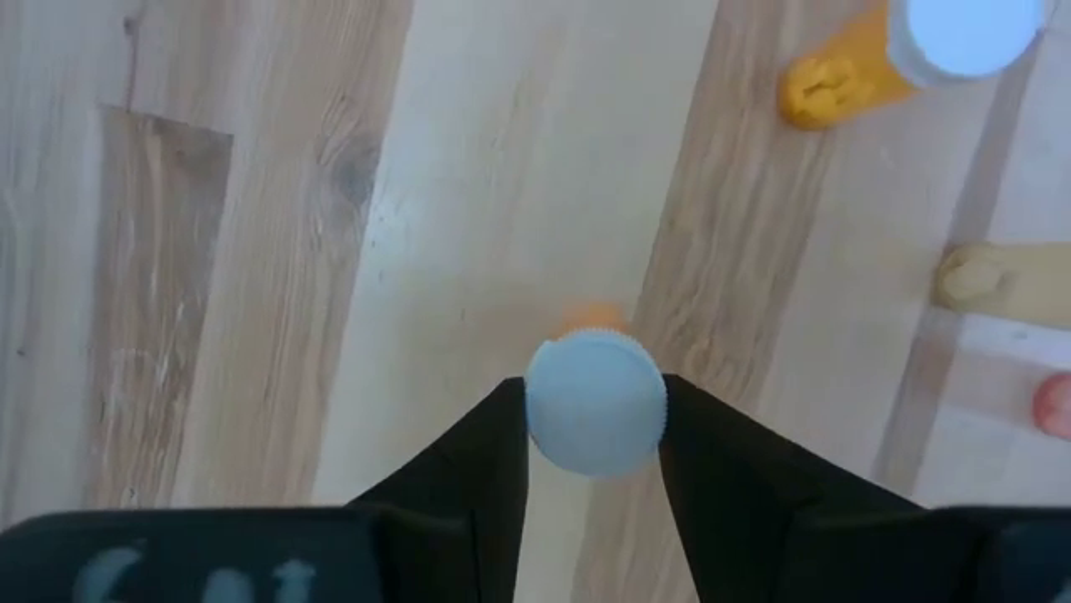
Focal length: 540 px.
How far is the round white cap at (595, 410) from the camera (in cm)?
10.0
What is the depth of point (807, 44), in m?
0.165
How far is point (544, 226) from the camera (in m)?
0.170
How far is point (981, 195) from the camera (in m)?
0.170
